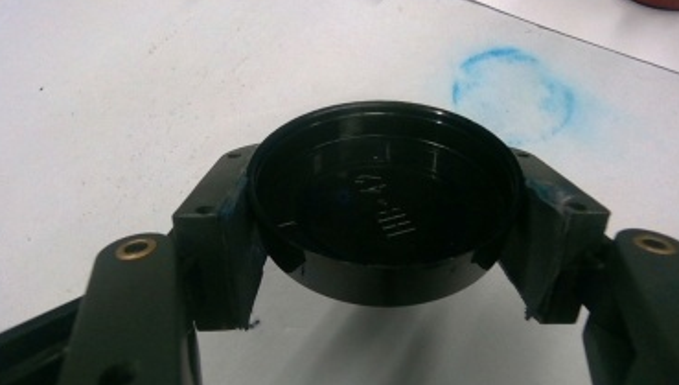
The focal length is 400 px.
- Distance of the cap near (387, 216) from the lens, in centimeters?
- 9.8 centimeters
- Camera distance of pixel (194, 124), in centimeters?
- 17.5 centimeters
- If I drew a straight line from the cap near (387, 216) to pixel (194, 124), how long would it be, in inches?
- 4.4 inches
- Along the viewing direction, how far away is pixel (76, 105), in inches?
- 7.5 inches
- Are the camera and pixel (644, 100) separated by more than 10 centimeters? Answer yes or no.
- Yes
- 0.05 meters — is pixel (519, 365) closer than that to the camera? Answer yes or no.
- No
